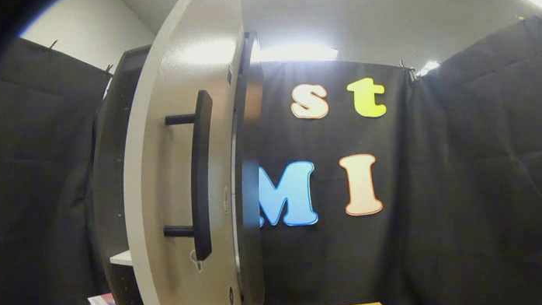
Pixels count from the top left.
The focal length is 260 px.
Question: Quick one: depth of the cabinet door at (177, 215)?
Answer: That's 20.6 cm.

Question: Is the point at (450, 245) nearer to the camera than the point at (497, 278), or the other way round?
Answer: the point at (497, 278)

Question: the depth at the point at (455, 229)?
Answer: 60.3 cm or so.

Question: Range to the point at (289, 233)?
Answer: 91.9 cm or so.

